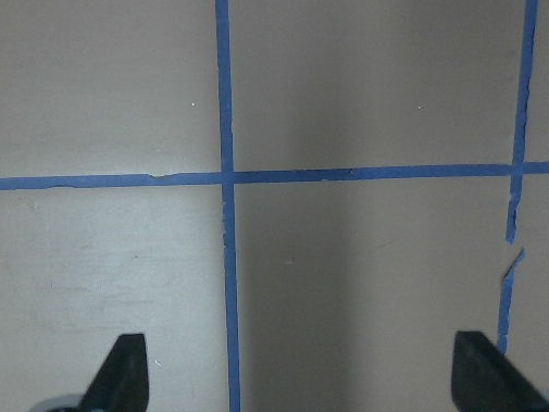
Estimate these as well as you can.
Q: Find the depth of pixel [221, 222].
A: about 42.2 cm
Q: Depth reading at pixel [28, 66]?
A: about 39.1 cm
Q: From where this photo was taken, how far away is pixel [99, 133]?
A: about 40.3 cm
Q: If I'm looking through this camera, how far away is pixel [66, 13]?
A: about 38.6 cm
